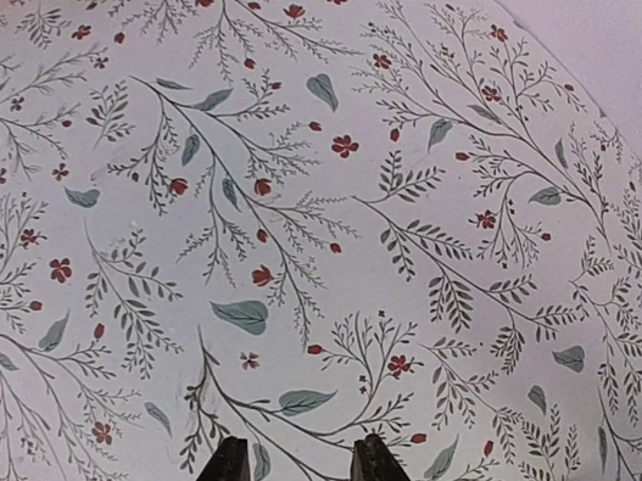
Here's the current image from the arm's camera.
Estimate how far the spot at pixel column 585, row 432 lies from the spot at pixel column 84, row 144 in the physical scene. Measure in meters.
0.408 meters

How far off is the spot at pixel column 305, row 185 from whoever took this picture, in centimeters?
25.7 centimeters

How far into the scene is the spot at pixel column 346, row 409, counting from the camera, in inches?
8.9 inches

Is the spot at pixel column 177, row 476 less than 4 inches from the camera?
no

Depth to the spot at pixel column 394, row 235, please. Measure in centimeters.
25.5 centimeters

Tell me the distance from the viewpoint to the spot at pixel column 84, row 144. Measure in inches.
9.7 inches

